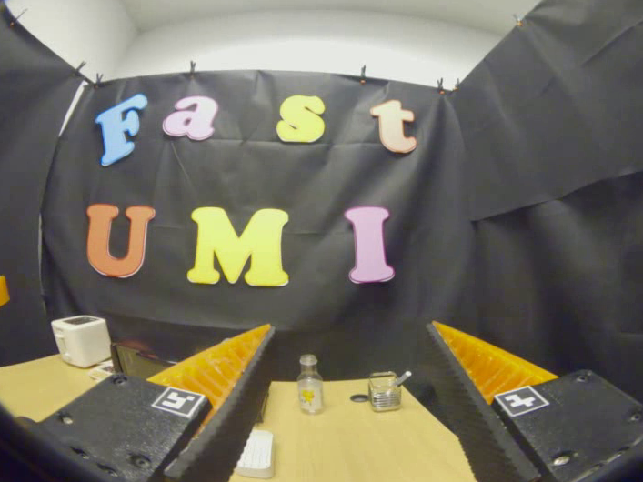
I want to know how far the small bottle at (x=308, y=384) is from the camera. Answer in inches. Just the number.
24.6
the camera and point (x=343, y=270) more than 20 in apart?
yes
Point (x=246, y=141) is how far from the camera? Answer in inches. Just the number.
42.2
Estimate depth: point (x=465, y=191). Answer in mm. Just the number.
1051
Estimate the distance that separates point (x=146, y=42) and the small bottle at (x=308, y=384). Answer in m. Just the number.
2.743
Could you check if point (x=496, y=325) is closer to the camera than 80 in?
yes
